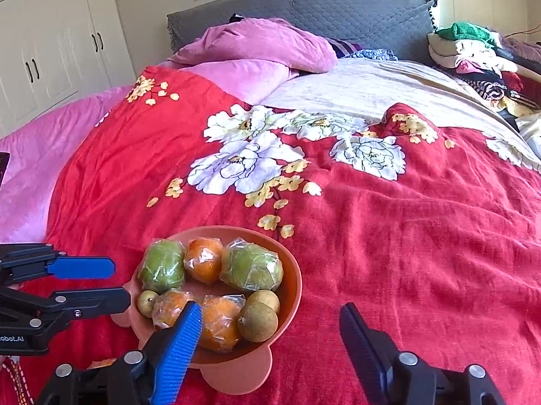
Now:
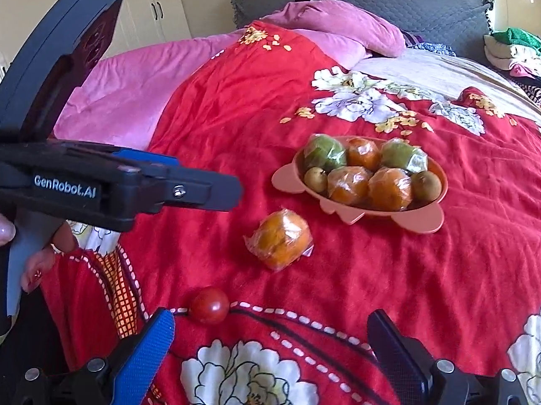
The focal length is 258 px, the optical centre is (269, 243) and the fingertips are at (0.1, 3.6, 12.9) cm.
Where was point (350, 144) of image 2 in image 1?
[189, 250]
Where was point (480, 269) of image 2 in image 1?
out of view
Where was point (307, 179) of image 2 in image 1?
[138, 305]
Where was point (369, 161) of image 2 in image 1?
[208, 273]
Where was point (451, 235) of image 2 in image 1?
[281, 389]
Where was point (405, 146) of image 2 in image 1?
[246, 252]
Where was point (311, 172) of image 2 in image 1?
[141, 299]
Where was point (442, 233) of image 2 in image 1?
[269, 386]
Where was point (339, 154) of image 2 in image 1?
[169, 271]
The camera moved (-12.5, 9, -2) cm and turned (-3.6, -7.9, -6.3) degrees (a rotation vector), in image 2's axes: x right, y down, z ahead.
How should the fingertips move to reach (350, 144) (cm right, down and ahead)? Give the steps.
In image 1: (189, 250)
Lens distortion: too large to triangulate
Depth by eye ~ 24.1 cm
Right of the camera ~ 8.3 cm
Down from the camera ~ -10.1 cm
From the fingertips = (right, down, depth) - fingertips = (8.3, -10.1, 24.1) - (0.1, 3.6, 12.9) = (8.2, -13.7, 11.2) cm
Would closing now pinch that exact spot? no
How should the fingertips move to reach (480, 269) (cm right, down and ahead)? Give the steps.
In image 1: out of view, so can't triangulate
Depth by eye ~ 13.9 cm
Right of the camera ~ 15.3 cm
Down from the camera ~ 1.9 cm
From the fingertips = (right, down, depth) - fingertips = (15.3, 1.9, 13.9) - (0.1, 3.6, 12.9) = (15.2, -1.7, 1.0) cm
Would closing now pinch that exact spot? no
